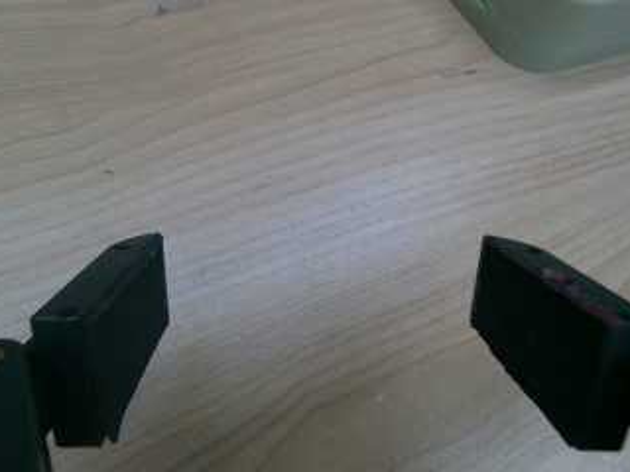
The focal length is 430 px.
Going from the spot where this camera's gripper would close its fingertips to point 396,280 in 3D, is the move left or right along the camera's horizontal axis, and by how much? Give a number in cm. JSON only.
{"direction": "right", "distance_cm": 2.6}

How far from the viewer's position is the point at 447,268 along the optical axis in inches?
5.65

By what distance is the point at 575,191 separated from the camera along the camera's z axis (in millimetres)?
169

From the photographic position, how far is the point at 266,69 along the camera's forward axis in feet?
0.569

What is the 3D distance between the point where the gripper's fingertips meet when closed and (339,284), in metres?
0.023

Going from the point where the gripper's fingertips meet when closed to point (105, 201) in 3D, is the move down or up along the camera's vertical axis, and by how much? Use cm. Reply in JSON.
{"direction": "up", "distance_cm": 1.9}

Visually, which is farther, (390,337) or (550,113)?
(550,113)

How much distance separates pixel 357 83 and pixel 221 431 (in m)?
0.139

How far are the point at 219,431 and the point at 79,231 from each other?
0.074 metres

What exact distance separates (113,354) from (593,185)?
17.8 centimetres

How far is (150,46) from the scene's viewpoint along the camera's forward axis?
169mm

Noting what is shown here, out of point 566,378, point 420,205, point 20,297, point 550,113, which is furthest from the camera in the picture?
point 550,113

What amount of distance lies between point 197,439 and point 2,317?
0.211 feet

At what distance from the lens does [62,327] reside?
6.1cm

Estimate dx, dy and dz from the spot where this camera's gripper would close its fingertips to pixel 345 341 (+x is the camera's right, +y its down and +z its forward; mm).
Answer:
(9, 23, 12)

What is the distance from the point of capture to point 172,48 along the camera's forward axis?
0.171m

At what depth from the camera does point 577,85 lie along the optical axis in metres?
0.199

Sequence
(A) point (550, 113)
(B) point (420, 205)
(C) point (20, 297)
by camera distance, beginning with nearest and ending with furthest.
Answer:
(C) point (20, 297), (B) point (420, 205), (A) point (550, 113)

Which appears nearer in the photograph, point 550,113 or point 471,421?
point 471,421

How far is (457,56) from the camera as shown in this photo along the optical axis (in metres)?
0.197

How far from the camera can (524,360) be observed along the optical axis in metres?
0.084

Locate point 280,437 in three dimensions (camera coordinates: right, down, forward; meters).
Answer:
(-0.009, 0.053, 0.111)

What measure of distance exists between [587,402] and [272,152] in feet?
0.383

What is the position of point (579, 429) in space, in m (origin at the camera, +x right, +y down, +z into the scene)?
(0.042, 0.031, 0.072)

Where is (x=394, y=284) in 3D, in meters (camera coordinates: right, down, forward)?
(0.025, 0.015, 0.138)
